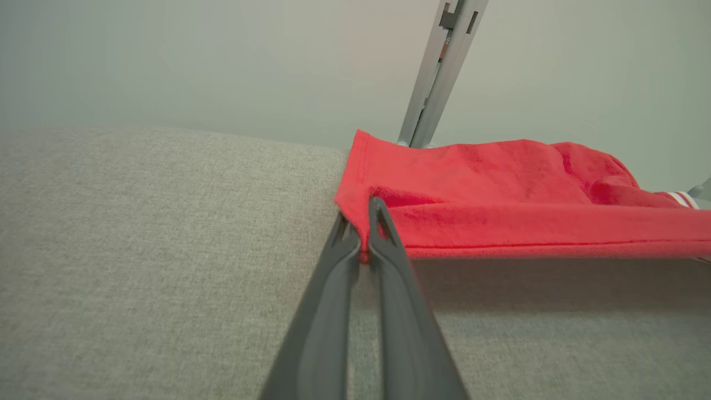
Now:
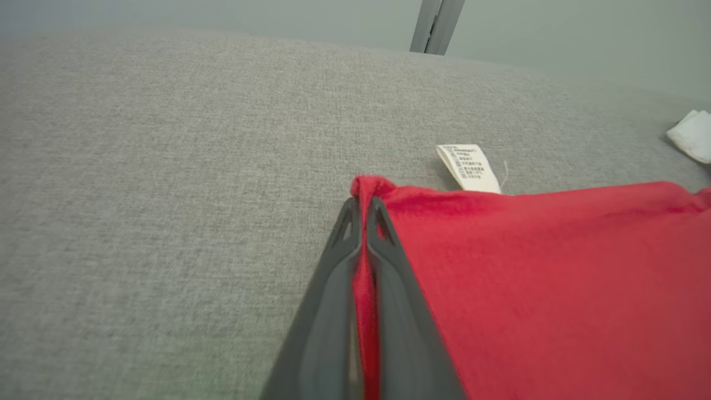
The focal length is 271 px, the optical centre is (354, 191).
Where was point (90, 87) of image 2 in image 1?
[103, 211]
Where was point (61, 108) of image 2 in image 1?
[74, 236]
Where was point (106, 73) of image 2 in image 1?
[120, 194]
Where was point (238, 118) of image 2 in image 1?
[243, 253]
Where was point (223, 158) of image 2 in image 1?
[228, 303]
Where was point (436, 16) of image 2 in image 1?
[423, 109]
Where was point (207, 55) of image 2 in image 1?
[217, 173]
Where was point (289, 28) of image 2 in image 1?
[290, 114]
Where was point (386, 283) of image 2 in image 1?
on the gripper
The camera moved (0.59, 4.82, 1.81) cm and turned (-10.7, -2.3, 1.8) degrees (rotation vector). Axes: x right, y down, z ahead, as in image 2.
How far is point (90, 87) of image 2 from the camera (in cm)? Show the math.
Same point in image 1: (103, 211)
Lens distortion: too large to triangulate
Estimated depth: about 15.4 cm
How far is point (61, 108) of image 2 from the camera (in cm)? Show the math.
Same point in image 1: (74, 236)
Lens distortion: too large to triangulate
Estimated depth: about 14.0 cm
